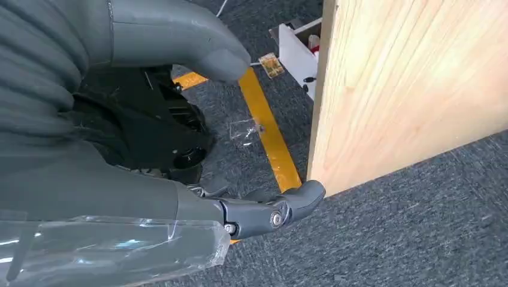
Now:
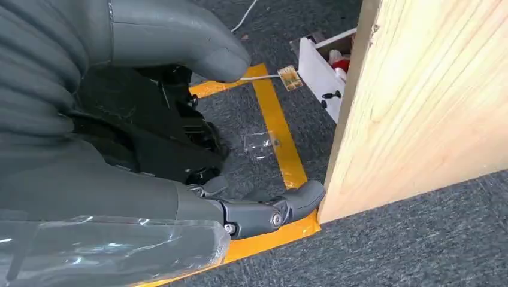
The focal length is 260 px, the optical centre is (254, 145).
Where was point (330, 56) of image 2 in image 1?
[309, 41]
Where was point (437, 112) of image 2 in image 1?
[406, 77]
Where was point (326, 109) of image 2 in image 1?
[308, 93]
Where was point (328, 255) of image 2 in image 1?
[317, 233]
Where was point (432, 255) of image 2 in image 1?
[413, 224]
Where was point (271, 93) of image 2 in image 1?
[253, 81]
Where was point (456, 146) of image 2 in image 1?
[427, 114]
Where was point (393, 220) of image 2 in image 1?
[377, 195]
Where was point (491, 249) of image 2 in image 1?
[465, 215]
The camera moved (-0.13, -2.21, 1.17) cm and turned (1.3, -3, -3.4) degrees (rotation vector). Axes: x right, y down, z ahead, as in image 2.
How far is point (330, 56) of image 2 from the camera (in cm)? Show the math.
Match in image 1: (309, 41)
Lens distortion: small
With the camera's turn undone = (309, 41) rotated by (-1.3, 3, 3.4) degrees = (329, 50)
Shift in y = 50 - 56 = -6 px, too small to triangulate
Depth by eye ≈ 77.0 cm
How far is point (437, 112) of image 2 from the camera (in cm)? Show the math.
Match in image 1: (406, 77)
Lens distortion: small
With the camera's turn undone = (406, 77) rotated by (-1.3, 3, 3.4) degrees = (428, 91)
Shift in y = 91 - 112 = -21 px
Pixels from centre = 91 - 145 = -54 px
Depth = (focal length · move down - pixels from centre · move ahead) / shift = (260 · (-2.21) - (-54) · 1.17) / (-21) = (-574.6 - (-63.18)) / (-21) = -511.42 / (-21) = 24.4 cm
